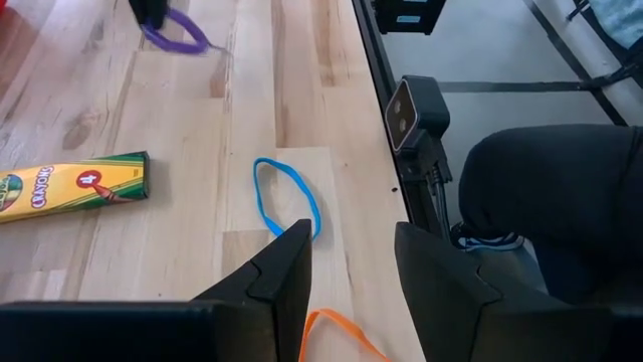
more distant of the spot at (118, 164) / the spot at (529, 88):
the spot at (529, 88)
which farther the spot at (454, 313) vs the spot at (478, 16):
the spot at (478, 16)
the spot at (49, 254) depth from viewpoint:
8.1 inches
